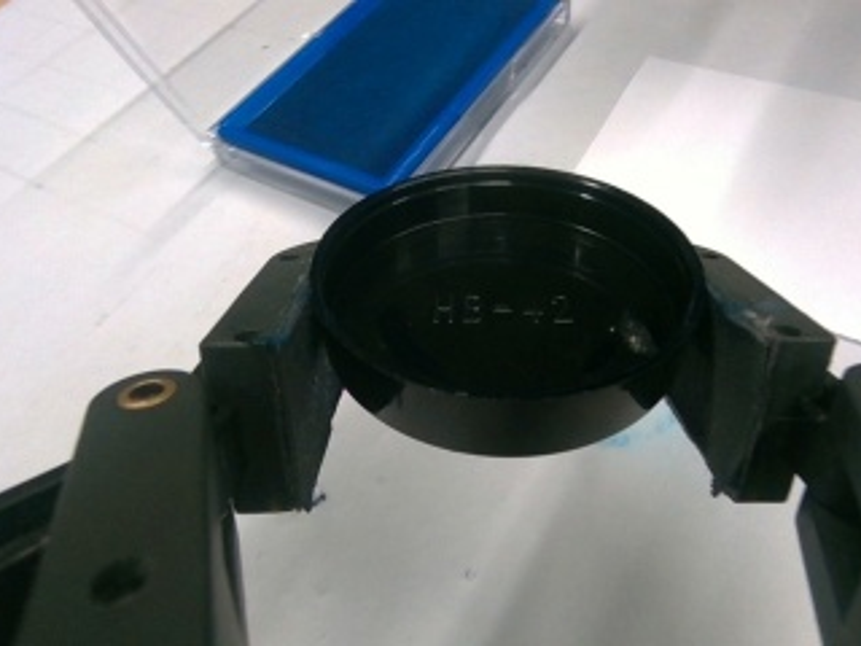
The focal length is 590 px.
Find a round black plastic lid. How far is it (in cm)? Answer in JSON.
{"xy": [507, 281], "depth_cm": 9.3}
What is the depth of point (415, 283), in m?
0.094
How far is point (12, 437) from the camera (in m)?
0.176
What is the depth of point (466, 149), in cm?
22.2
